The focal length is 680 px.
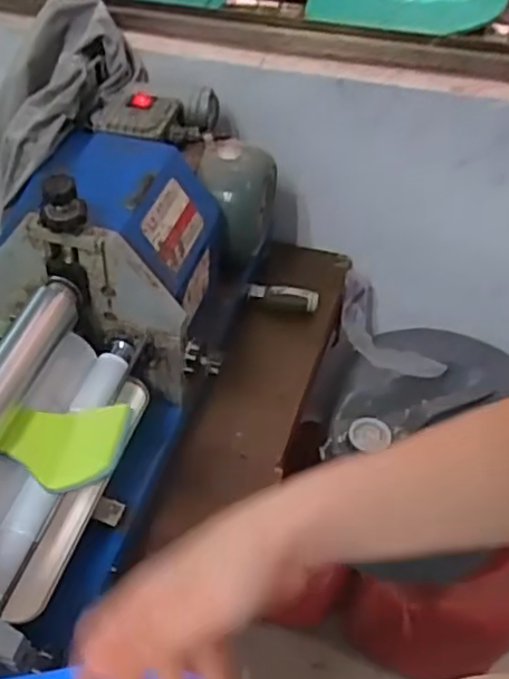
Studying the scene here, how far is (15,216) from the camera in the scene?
814mm

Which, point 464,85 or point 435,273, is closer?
point 464,85

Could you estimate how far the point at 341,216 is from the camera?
39.49 inches

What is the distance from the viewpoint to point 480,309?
1.012 meters

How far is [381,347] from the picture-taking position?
1.017 m

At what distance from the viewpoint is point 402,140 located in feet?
3.005

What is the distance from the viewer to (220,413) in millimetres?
797

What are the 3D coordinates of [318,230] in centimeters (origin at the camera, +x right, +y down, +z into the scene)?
(8.0, -14.2, 102.4)

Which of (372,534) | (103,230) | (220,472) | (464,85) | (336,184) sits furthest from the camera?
(336,184)

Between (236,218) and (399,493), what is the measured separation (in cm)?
54.4

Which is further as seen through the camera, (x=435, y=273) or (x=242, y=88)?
(x=435, y=273)

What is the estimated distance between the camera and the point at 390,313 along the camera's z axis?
1.050m

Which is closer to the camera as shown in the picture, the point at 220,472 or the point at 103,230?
the point at 103,230

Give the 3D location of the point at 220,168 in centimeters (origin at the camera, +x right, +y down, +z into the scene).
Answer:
(-4.5, -18.6, 81.8)

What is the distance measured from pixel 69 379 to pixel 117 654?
415 millimetres

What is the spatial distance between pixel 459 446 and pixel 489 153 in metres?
0.613

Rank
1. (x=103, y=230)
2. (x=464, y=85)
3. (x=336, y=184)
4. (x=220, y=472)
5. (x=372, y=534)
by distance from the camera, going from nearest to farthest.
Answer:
(x=372, y=534)
(x=103, y=230)
(x=220, y=472)
(x=464, y=85)
(x=336, y=184)

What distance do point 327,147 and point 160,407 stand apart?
16.51 inches

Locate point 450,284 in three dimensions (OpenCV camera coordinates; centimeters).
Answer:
(25.3, -6.3, 100.8)

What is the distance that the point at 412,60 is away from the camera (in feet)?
2.924

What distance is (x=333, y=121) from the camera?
0.914m

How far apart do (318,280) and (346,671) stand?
0.772 meters

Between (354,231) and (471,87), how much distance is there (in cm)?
21.4
